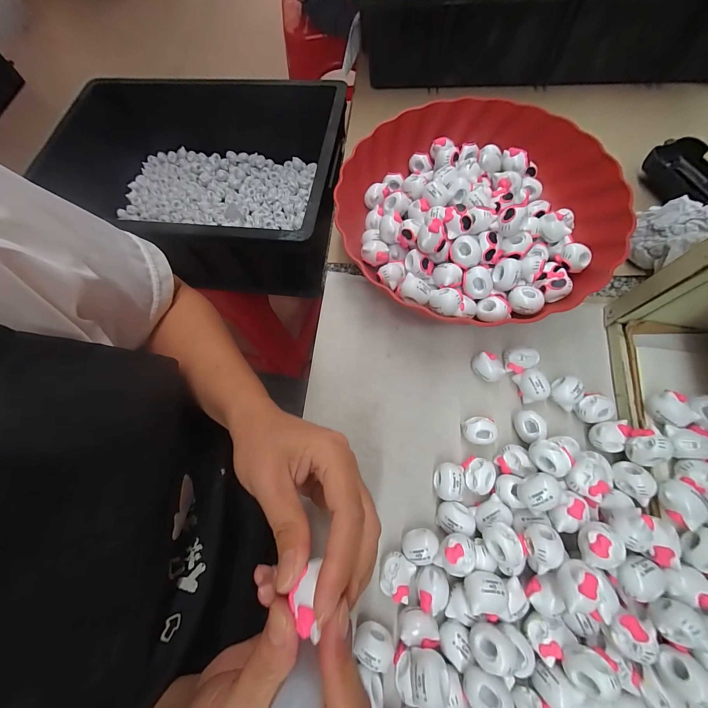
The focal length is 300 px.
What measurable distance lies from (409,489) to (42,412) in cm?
23.1

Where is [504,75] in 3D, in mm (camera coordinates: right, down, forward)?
(181, -335, 362)

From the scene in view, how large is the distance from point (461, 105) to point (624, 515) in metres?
0.376

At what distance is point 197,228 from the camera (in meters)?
0.438

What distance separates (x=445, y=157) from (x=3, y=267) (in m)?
0.329

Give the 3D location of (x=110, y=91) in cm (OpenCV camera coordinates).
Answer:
(-48.3, -52.2, 59.8)

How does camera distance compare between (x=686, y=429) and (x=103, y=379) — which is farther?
(x=686, y=429)

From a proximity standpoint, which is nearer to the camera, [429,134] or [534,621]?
[534,621]

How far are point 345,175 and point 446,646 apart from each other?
37.0 cm

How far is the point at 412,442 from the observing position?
0.810 ft

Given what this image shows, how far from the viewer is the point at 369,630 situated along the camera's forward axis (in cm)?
19.8

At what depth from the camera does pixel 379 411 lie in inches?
10.17

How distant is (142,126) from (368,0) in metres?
0.605

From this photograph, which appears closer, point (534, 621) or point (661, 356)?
point (534, 621)

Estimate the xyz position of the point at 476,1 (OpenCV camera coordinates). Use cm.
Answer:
(12.0, -34.6, 29.5)

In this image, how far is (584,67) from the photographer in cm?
34.9

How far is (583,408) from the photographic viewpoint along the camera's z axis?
23.3cm

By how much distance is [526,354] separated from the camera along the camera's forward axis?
245 mm

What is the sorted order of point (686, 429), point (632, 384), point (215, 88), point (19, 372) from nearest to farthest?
1. point (19, 372)
2. point (686, 429)
3. point (632, 384)
4. point (215, 88)

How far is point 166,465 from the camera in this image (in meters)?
0.203

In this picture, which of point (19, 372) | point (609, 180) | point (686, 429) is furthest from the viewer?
point (609, 180)

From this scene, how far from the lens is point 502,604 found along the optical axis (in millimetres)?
181

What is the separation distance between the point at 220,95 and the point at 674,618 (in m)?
0.910
